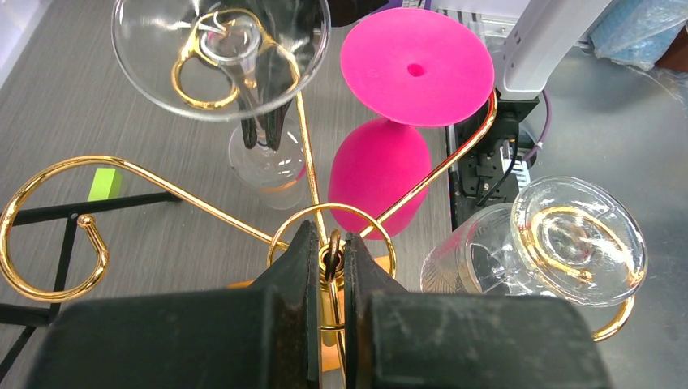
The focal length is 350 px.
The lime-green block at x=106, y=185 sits 44 centimeters from the gripper's fingertips.
